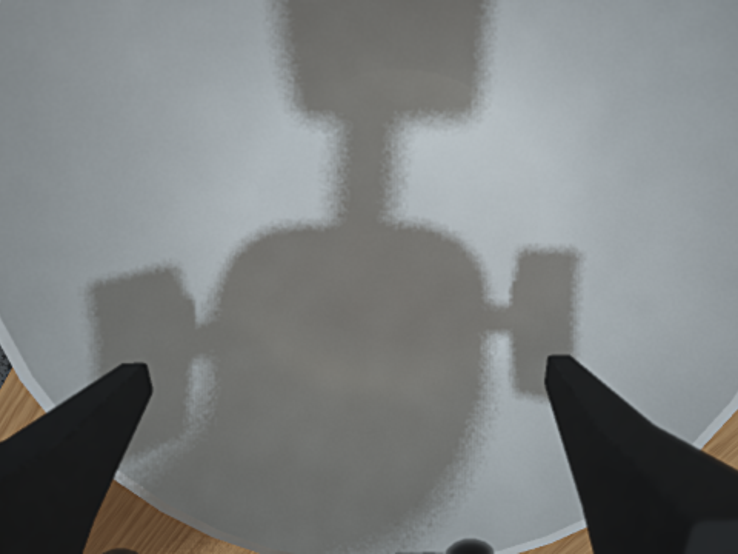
The bowl at [388, 239] — depth? Answer in a sentence.

It's about 15.5 cm away.

Compute the depth of the point at [472, 82] in camera coordinates. Tell me briefly.

Looks like 13.8 cm.

How far into the scene is the point at [99, 65], counting from the camera? Answer in a sentence.

It's 12.0 cm away.

Q: distance between the point at [448, 500] and the bowl at [388, 239]? Answer in a sentence.

They're about 7.6 cm apart.

